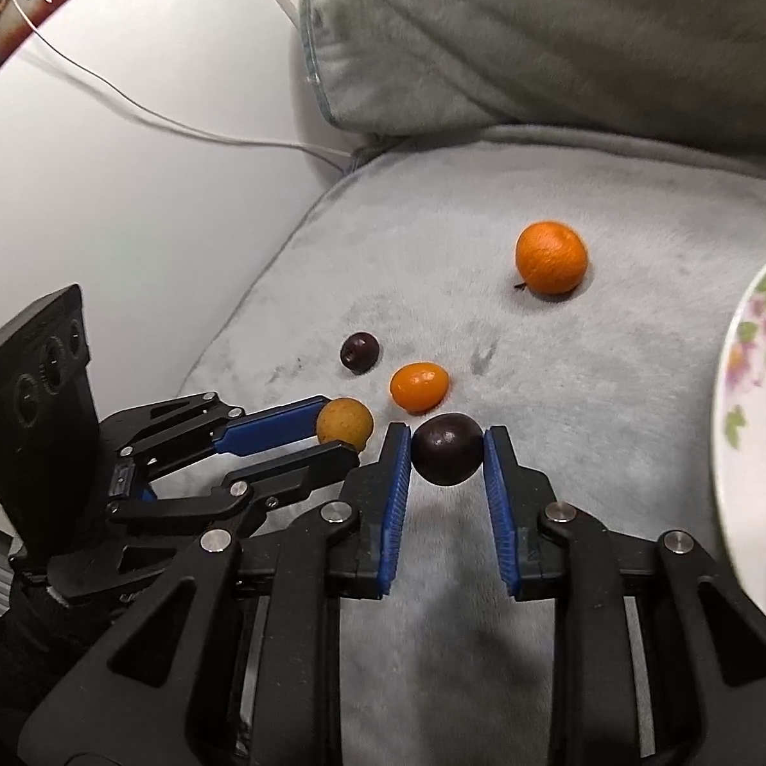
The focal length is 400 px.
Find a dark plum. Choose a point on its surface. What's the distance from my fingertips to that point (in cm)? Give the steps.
Where the fingertips would meet: at (445, 445), depth ≈ 12.9 cm
Dark plum: at (447, 448), depth ≈ 12.1 cm
Ahead = object depth - fingertip depth = 12.1 - 12.9 = -0.8 cm
Right of the fingertips ≈ 0.1 cm
Down from the fingertips ≈ -0.1 cm
Distance = sqrt(ahead^2 + right^2 + down^2) = sqrt((-0.8)^2 + 0.1^2 + (-0.1)^2) = 0.8 cm
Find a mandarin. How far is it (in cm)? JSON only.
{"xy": [550, 257], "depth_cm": 17.9}
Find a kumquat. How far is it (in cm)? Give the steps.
Pixel: (418, 386)
Edge pixels: (399, 406), (440, 366)
Apparent size = sqrt((440 - 399)^2 + (406 - 366)^2) = 57 px
Real size ≈ 2.8 cm
Distance = focal length * real size / apparent size = 400 * 2.8 / 57 = 19.6 cm
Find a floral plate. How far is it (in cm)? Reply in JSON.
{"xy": [754, 342], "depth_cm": 11.0}
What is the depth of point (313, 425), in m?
0.172
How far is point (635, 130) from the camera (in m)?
0.222
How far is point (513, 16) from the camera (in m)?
0.187
